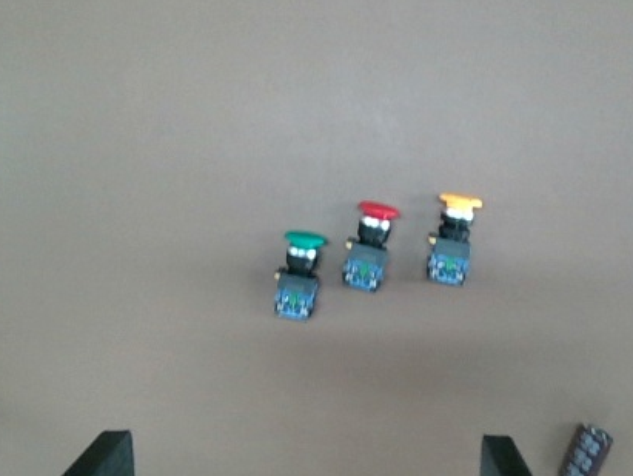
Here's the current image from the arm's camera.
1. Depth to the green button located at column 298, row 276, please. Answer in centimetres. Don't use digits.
Fifty-five centimetres.
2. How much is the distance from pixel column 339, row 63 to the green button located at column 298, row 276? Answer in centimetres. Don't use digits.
Twenty centimetres.
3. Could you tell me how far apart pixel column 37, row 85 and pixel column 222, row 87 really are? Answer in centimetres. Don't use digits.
Eighteen centimetres.
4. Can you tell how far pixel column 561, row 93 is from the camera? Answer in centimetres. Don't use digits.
Fifty-three centimetres.
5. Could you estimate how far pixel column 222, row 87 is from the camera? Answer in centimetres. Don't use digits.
Fifty-seven centimetres.
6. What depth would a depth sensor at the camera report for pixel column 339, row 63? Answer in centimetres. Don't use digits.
Fifty-five centimetres.
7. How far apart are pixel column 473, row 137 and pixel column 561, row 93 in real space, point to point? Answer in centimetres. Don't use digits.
Nine centimetres.
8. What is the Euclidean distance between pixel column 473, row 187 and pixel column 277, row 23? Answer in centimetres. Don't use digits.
Twenty-four centimetres.
